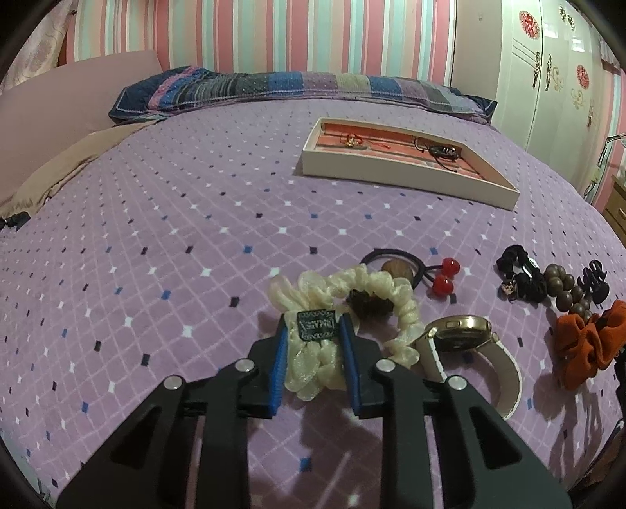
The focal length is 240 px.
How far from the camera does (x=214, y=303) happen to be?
152 millimetres

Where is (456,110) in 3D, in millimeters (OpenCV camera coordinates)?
(793, -813, 983)

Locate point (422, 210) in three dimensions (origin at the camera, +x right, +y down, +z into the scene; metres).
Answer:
(0.120, -0.051, 0.244)

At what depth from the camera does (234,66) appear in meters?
1.270

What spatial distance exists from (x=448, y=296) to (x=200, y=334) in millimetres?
175

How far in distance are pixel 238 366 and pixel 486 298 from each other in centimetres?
18.3

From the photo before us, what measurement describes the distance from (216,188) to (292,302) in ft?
0.715

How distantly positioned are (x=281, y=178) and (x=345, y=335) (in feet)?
0.788

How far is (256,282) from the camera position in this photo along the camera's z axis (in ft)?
0.545

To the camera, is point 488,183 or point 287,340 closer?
point 287,340

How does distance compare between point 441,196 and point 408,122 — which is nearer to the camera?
point 441,196

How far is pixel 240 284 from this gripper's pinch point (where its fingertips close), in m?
0.063

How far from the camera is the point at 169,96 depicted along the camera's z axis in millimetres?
897

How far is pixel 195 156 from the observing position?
37.6 cm

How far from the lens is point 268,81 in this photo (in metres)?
0.914

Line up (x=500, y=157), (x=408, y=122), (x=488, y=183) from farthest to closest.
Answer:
(x=408, y=122), (x=500, y=157), (x=488, y=183)

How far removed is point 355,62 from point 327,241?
176.6 centimetres

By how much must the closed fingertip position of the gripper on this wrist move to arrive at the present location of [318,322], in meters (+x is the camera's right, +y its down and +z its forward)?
(0.003, -0.004, -0.019)

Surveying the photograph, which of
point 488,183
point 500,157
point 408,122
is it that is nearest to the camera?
point 488,183

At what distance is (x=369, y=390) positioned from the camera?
0.215 feet

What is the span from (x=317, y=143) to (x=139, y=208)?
0.312m

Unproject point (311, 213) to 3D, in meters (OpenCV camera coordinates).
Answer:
(-0.002, -0.042, 0.231)

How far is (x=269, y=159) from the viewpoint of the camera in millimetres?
344

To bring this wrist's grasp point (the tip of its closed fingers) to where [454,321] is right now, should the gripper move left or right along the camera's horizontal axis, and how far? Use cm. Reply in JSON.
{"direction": "right", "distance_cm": 7.6}

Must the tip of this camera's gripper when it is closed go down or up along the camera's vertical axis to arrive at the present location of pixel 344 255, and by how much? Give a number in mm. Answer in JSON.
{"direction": "up", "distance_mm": 36}

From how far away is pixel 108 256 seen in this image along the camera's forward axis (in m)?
0.178

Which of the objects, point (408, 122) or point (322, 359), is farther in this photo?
point (408, 122)
